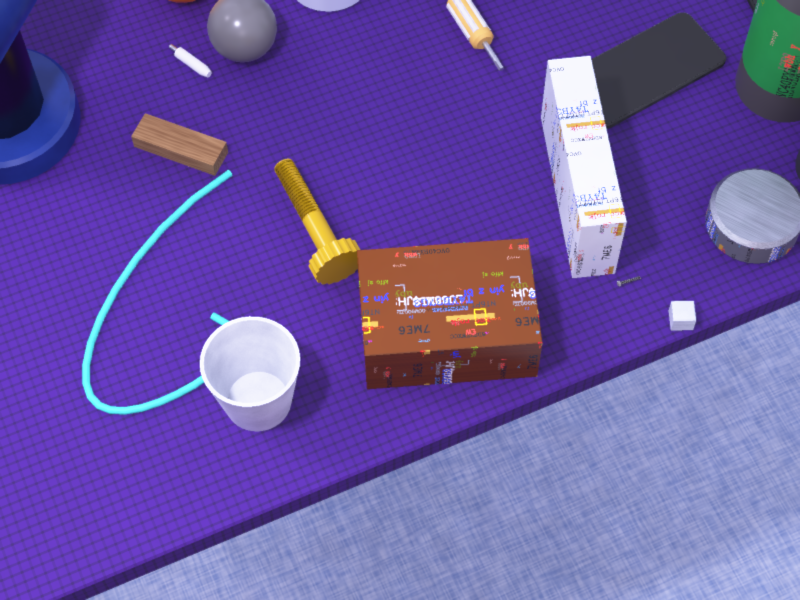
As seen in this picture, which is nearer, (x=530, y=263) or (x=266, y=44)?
(x=530, y=263)

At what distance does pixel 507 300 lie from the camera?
135.4 cm

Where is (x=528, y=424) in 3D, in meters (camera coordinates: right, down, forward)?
(0.190, 0.184, 2.365)

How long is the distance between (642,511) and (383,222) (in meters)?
0.980

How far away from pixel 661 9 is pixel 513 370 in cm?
43.6

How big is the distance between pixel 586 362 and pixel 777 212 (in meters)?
0.222

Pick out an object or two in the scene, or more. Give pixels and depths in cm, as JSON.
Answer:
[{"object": "phone", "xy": [653, 66], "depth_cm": 154.0}, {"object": "block", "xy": [180, 144], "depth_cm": 149.1}]

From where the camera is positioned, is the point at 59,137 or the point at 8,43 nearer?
the point at 8,43

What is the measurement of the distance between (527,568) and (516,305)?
3.236ft

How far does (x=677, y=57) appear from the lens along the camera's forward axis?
5.070 feet

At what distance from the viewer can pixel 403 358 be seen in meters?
1.340

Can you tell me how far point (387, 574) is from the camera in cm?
225.7

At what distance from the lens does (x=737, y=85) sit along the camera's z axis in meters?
1.531

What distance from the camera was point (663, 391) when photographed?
2388 millimetres

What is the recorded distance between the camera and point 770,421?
2.364 metres

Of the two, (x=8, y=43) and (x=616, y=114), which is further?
(x=616, y=114)

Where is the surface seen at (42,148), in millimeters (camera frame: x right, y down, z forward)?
(-329, -140, 1471)

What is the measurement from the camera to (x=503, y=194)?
58.38 inches
